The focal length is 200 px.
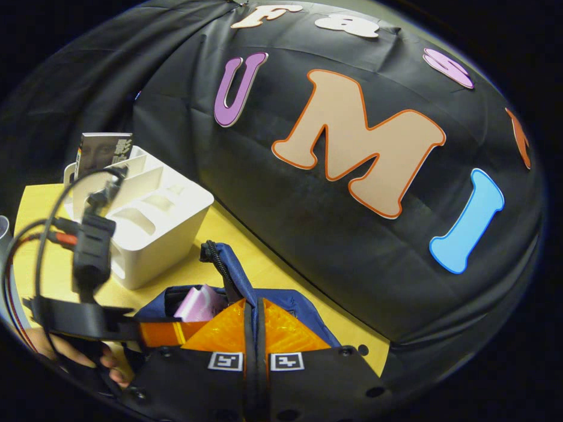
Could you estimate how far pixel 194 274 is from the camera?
41.2 cm

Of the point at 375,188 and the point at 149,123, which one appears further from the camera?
the point at 149,123

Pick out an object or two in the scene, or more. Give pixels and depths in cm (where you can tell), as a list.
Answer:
- zipper [217, 260]
- white bookshelf [154, 218]: 29.4 cm

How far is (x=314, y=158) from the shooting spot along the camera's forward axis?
462 mm

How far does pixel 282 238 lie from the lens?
611 millimetres

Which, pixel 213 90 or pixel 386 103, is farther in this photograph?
pixel 213 90

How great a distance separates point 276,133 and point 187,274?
47.2 cm

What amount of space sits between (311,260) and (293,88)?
0.562 metres

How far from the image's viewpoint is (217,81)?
505 mm

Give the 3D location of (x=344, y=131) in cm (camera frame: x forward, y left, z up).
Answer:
(39.5, -15.0, 20.8)

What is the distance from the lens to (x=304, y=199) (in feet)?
1.717

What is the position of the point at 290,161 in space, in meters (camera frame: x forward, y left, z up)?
(0.499, -0.026, 0.149)

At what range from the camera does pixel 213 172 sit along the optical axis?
669mm

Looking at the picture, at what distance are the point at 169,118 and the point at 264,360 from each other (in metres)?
0.893

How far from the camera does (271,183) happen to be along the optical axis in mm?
563

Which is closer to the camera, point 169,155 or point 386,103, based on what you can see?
point 386,103

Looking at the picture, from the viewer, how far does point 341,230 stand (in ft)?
1.618

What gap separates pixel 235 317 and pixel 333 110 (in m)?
0.472
